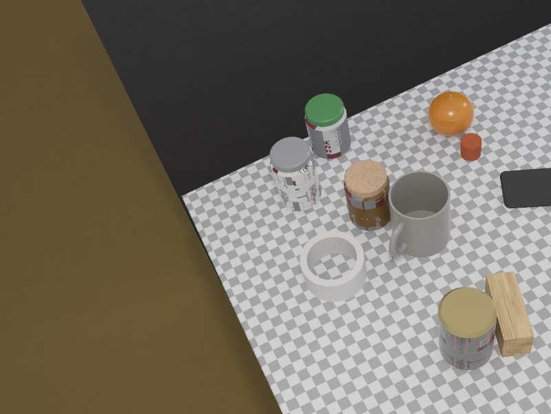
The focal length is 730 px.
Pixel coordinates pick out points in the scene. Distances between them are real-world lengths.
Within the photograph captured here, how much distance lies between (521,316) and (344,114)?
43.9 cm

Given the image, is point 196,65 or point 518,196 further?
point 196,65

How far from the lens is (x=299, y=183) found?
116.1 centimetres

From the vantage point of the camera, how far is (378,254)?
1.15 m

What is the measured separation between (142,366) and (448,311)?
1051mm

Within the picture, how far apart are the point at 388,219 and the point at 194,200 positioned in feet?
1.12

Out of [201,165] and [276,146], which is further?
[201,165]

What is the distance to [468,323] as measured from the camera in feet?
3.08

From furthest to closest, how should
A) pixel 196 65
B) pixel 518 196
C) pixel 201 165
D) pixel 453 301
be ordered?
1. pixel 201 165
2. pixel 196 65
3. pixel 518 196
4. pixel 453 301

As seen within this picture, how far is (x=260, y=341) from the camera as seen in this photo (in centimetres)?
110.1

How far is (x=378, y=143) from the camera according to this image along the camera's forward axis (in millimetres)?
1280

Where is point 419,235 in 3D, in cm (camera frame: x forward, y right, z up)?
(108.4, 21.3, -4.2)

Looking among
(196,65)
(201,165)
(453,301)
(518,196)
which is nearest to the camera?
(453,301)

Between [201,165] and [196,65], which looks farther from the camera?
[201,165]

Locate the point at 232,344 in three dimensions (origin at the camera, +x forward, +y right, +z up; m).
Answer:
(1.799, -0.105, -0.336)

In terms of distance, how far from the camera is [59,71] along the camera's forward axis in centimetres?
253.7

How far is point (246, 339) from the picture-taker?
180.0cm

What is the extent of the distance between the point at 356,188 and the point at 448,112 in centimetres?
23.3

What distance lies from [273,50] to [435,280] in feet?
1.87

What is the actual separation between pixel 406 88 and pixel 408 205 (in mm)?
563

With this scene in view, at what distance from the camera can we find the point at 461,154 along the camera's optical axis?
4.023 ft

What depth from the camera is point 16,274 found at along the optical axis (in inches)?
80.79

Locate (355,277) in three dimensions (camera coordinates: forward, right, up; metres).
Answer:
(1.081, 0.117, -0.103)
